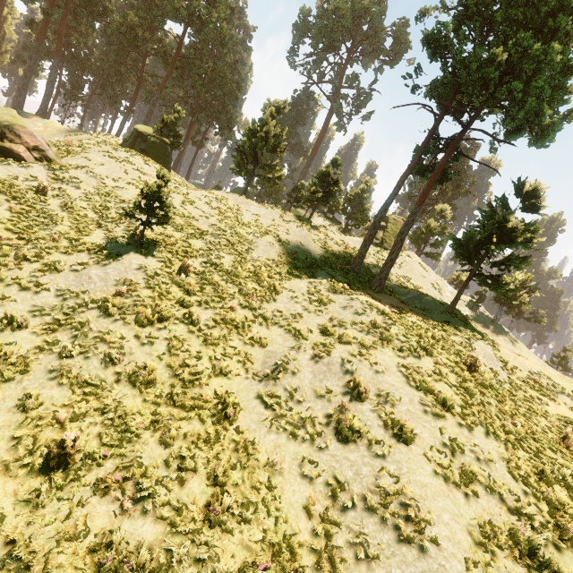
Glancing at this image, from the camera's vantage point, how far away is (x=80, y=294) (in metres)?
10.4

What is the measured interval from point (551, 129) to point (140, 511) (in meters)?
23.6

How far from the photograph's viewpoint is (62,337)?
29.5 ft

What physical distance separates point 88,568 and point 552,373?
45711 millimetres

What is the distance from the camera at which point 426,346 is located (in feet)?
36.8

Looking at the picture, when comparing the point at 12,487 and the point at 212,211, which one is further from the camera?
the point at 212,211

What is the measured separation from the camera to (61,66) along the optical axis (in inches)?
1861

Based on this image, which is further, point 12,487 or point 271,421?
point 271,421

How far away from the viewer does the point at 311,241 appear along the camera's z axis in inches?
891

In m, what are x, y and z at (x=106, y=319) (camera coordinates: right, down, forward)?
(-6.05, 1.10, 9.66)

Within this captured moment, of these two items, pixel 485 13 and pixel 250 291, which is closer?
pixel 250 291

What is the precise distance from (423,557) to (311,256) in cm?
1724

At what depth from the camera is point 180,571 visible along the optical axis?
4.73 metres

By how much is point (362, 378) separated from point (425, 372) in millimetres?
2824

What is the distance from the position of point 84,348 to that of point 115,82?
62769 mm

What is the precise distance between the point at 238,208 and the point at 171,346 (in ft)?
54.9

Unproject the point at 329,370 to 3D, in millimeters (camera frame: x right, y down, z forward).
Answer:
(1399, 2753, 9422)

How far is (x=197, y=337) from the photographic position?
1009cm

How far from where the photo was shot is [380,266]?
2425 centimetres

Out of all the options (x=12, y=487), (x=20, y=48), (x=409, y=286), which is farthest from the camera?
(x=20, y=48)

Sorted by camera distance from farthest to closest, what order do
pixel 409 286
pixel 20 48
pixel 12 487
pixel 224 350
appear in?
pixel 20 48 > pixel 409 286 > pixel 224 350 > pixel 12 487

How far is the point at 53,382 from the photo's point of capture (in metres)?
7.56

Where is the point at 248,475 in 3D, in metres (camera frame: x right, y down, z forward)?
(-0.86, 4.28, 6.48)
